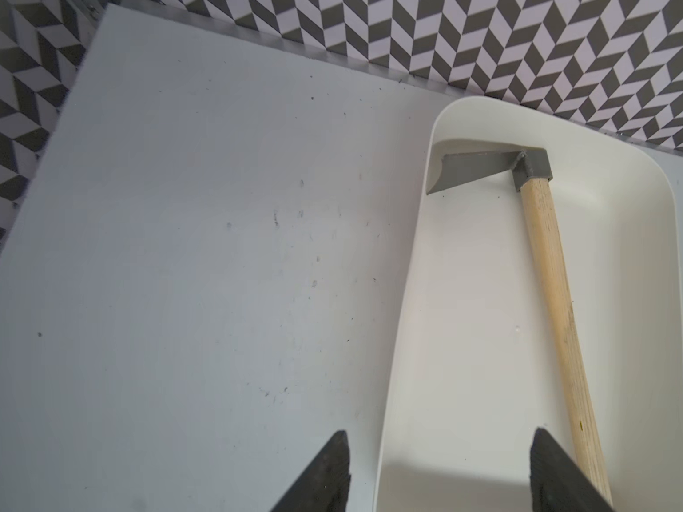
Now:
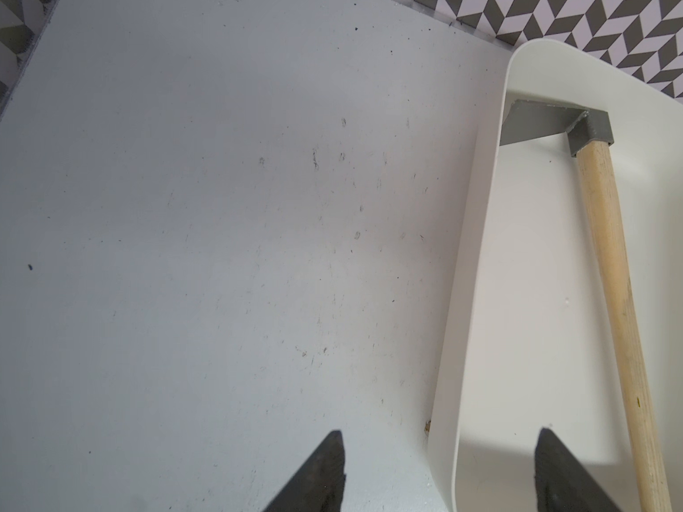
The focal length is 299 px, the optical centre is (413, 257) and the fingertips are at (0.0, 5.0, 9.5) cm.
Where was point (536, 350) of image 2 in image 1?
[483, 379]
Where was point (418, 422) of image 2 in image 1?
[370, 451]
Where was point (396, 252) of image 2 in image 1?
[350, 295]
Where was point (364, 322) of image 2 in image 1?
[321, 361]
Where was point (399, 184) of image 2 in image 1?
[353, 233]
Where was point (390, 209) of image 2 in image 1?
[344, 257]
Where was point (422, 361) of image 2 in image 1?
[375, 394]
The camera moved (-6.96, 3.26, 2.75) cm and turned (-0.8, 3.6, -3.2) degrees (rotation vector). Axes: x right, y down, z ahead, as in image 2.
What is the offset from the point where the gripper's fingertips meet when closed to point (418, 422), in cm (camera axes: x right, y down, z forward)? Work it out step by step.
In image 1: (370, 451)
Lens distortion: small
With the camera's turn undone = (370, 451) rotated by (0.8, -3.6, 3.2) degrees = (340, 444)
Disparity in x = 340 - 418 = -78 px
Pixels from centre = 340 - 413 = -73 px
Depth = (focal length * move right - pixels from centre * move ahead) / disparity = (299 * (-6.96) - (-73) * 2.75) / (-78) = (-2081.04 - (-200.75)) / (-78) = -1880.29 / (-78) = 24.1 cm
Right of the camera ≈ 0.4 cm
Down from the camera ≈ 12.5 cm
From the fingertips = (right, down, depth) - fingertips = (0.4, 12.5, 24.1) - (0.0, 5.0, 9.5) = (0.4, 7.5, 14.6) cm
If I closed now, would that point be between the fingertips? no
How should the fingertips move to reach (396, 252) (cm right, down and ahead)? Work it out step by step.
In image 1: (350, 295)
Lens distortion: small
With the camera's turn undone = (350, 295) rotated by (0.8, -3.6, 3.2) degrees = (328, 287)
Disparity in x = 328 - 396 = -68 px
Pixels from centre = 328 - 413 = -85 px
Depth = (focal length * move right - pixels from centre * move ahead) / disparity = (299 * (-6.96) - (-85) * 2.75) / (-68) = (-2081.04 - (-233.75)) / (-68) = -1847.29 / (-68) = 27.2 cm
Right of the camera = (x - centre x) * depth / focal length = (396 - 413) * 27.2 / 299 = -1.5 cm
Down from the camera = (y - centre y) * depth / focal length = (252 - 257) * 27.2 / 299 = -0.5 cm
From the fingertips = (right, down, depth) - fingertips = (-1.5, -0.5, 27.2) - (0.0, 5.0, 9.5) = (-1.5, -5.5, 17.7) cm
If I closed now, would that point be between the fingertips? no
